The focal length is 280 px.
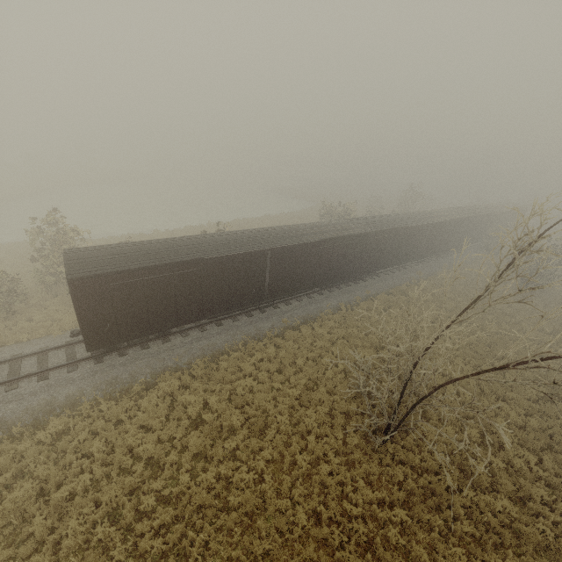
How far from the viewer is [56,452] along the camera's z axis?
10297 millimetres

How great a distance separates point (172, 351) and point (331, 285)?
41.0 ft

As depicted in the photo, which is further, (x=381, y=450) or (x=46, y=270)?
(x=46, y=270)

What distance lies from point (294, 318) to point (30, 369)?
13.5 meters

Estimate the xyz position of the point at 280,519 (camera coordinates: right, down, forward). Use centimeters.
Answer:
(-1, 731, 862)

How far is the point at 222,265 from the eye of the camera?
14633 millimetres

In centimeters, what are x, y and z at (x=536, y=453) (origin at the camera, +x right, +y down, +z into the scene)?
(1082, 729, 1188)

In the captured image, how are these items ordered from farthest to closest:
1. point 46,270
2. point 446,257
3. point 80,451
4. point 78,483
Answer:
point 446,257 → point 46,270 → point 80,451 → point 78,483

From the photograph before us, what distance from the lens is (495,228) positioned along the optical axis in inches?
1297

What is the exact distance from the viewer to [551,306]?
23.4 metres

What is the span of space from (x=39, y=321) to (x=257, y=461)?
1526 cm

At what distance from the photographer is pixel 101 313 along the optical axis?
475 inches

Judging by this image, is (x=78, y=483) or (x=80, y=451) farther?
(x=80, y=451)

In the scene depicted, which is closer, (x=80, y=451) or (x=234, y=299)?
(x=80, y=451)

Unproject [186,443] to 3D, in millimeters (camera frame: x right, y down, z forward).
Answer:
(-3640, 6248, 10836)

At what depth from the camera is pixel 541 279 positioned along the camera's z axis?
24844mm

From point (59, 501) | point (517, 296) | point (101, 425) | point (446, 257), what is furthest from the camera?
point (446, 257)

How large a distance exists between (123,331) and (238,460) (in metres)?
7.59

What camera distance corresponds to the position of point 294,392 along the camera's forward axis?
12.9 metres
